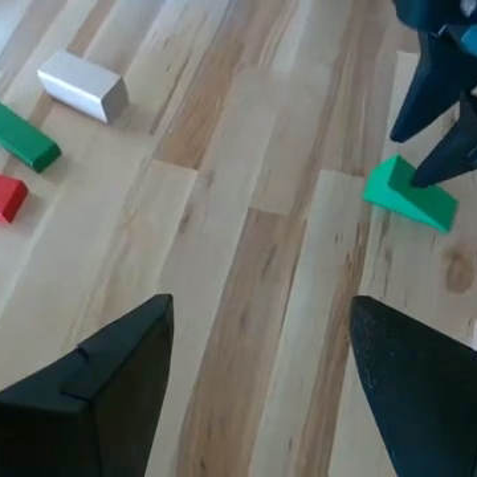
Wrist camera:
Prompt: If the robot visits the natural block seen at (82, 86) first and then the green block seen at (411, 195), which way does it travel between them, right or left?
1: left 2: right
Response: 2

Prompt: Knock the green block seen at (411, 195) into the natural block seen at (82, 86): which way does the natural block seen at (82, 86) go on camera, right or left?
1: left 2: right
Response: 1

